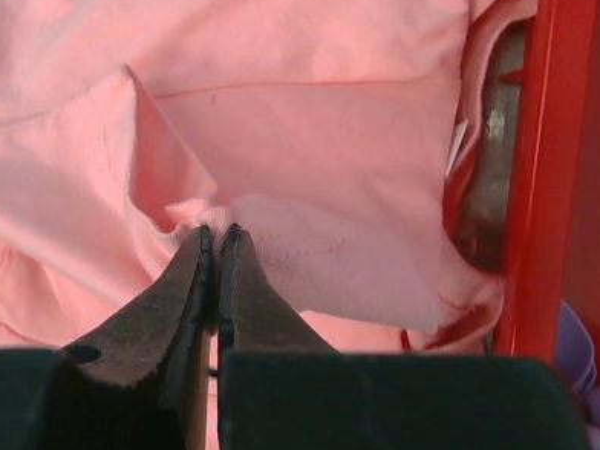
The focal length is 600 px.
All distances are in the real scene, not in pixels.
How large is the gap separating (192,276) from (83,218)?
0.116 m

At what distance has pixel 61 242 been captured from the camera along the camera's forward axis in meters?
0.206

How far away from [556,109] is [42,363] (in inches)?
7.22

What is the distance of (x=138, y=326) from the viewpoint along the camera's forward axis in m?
0.086

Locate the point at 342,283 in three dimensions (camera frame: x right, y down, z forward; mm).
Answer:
(12, 16, 175)

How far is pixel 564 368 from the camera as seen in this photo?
25.9 centimetres

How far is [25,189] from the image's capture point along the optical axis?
0.213m

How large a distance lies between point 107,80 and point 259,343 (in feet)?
0.496

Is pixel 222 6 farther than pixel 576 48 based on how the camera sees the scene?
Yes

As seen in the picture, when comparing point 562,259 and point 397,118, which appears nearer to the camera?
point 562,259

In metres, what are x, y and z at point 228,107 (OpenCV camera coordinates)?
(-0.029, -0.048, 0.244)

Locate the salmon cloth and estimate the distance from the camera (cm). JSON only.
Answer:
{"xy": [245, 135], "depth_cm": 24.1}

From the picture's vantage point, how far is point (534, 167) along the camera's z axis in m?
0.189

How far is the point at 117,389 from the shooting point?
0.042 meters

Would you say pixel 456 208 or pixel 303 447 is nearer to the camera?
pixel 303 447

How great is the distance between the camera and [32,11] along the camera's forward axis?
0.253 m

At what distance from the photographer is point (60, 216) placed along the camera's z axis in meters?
0.209

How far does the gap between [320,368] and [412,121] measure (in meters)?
0.219
